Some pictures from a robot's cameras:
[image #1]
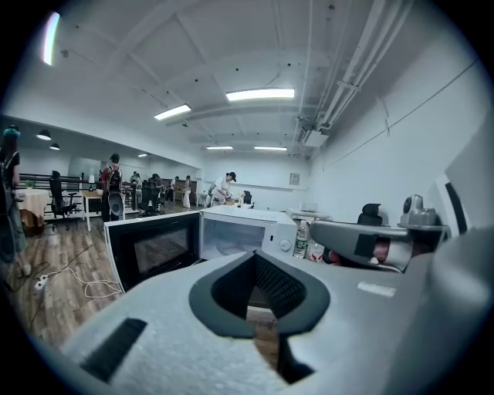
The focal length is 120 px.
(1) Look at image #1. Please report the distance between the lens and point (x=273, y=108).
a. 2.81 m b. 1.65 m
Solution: a. 2.81 m
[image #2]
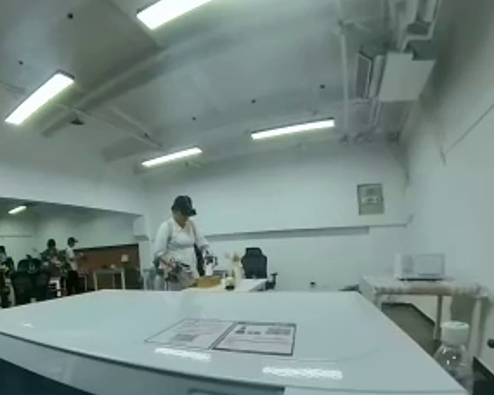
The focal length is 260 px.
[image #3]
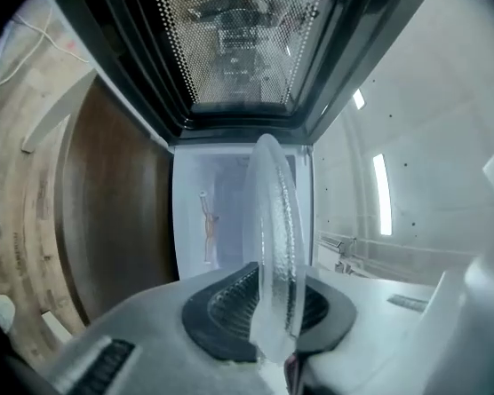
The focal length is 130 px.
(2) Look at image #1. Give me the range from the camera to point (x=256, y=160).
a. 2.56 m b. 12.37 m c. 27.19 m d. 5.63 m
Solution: d. 5.63 m
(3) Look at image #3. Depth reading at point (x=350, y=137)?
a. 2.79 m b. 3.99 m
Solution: a. 2.79 m
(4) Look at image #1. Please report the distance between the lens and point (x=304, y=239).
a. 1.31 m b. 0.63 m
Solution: b. 0.63 m
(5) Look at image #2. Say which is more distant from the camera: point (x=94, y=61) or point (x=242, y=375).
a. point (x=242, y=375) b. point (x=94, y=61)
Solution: b. point (x=94, y=61)
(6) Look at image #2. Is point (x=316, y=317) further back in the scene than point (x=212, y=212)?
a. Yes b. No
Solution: b. No
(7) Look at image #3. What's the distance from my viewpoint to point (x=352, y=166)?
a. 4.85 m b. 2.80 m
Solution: b. 2.80 m
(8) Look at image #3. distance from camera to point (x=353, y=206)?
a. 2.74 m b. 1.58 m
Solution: a. 2.74 m
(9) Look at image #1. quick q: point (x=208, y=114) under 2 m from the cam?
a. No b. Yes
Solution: a. No
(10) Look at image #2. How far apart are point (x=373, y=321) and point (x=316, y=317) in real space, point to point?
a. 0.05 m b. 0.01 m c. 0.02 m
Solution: a. 0.05 m
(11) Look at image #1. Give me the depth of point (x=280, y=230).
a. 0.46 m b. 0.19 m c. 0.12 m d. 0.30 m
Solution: a. 0.46 m
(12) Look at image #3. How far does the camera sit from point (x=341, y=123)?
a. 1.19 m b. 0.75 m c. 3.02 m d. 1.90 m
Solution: c. 3.02 m
